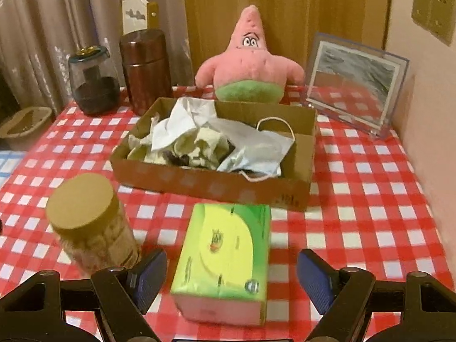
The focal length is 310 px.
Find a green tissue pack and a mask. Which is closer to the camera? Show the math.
Green tissue pack: at (224, 261), depth ≈ 32.4 cm
Mask: at (259, 152), depth ≈ 47.7 cm
Compare the depths: 32.4 < 47.7
Closer: green tissue pack
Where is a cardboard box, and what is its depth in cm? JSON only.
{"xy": [208, 184], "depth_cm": 48.3}
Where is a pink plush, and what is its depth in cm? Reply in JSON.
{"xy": [250, 61], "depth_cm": 62.3}
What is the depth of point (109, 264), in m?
0.359
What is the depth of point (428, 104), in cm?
47.8
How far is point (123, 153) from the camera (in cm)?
54.1
